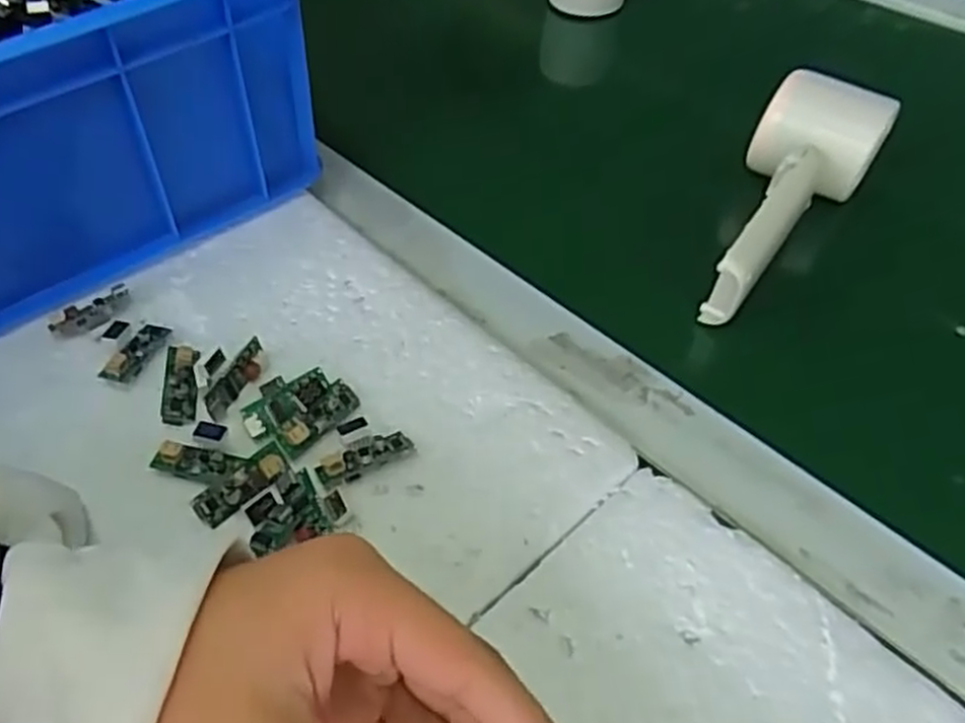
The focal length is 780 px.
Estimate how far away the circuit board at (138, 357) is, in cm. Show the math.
Endpoints: (158, 325), (110, 382)
Real span ≈ 3.3 cm
Span in pixels = √((158 - 110)² + (382 - 325)²) = 75 px
Distance from the camera = focal length · real span / span in pixels = 780 · 3.3 / 75 = 34.3 cm
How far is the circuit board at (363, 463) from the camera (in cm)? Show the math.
Endpoints: (317, 480), (406, 435)
Real span ≈ 3.9 cm
Span in pixels = √((406 - 317)² + (480 - 435)²) = 100 px
Distance from the camera = focal length · real span / span in pixels = 780 · 3.9 / 100 = 30.4 cm
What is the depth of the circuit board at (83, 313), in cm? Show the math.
Endpoints: (47, 329), (129, 295)
Real span ≈ 4.1 cm
Span in pixels = √((129 - 47)² + (329 - 295)²) = 89 px
Distance from the camera = focal length · real span / span in pixels = 780 · 4.1 / 89 = 35.9 cm
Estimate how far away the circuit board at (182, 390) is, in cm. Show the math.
Endpoints: (183, 344), (176, 426)
Real span ≈ 3.5 cm
Span in pixels = √((183 - 176)² + (426 - 344)²) = 82 px
Distance from the camera = focal length · real span / span in pixels = 780 · 3.5 / 82 = 33.3 cm
